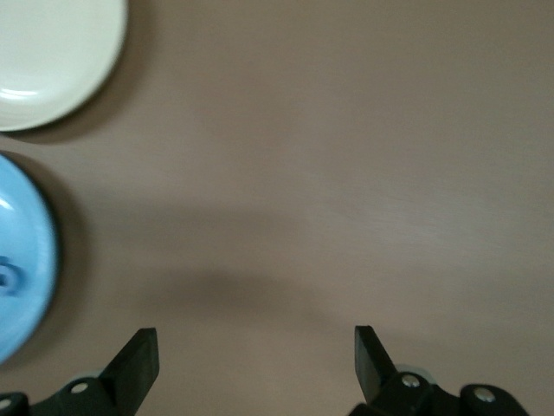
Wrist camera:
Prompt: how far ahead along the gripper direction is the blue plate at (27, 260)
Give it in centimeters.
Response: 12.3 centimeters more.

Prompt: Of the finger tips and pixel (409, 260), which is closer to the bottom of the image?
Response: The finger tips are nearer the bottom of the image than pixel (409, 260).

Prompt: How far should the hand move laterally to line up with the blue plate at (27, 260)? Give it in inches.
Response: 8.0 inches to the left or so.

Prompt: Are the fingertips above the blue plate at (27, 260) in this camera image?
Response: No.

